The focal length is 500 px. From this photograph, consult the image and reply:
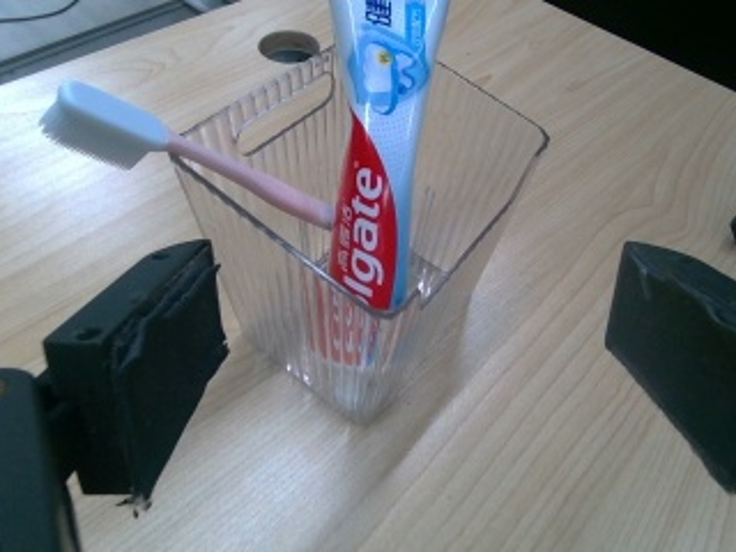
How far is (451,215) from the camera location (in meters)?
0.247

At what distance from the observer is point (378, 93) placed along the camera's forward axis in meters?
0.176

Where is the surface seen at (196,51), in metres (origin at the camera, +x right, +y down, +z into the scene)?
(-0.133, -0.174, 0.388)

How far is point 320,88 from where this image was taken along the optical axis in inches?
8.15

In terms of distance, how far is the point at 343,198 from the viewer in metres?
0.188

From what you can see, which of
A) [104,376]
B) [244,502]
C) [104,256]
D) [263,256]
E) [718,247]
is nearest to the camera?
[104,376]

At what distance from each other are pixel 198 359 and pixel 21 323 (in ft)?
0.675

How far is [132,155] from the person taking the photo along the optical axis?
0.142 metres

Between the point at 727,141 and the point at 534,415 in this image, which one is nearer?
the point at 534,415

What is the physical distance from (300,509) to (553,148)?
28.5cm

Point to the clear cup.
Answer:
(350, 355)

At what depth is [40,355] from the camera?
23.5 cm

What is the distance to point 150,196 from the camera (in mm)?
298

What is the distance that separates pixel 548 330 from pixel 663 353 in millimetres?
182

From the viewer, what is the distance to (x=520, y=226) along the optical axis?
0.991 ft

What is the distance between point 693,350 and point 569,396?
0.174m

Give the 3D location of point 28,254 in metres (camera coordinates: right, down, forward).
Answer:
(-0.181, -0.012, 0.268)
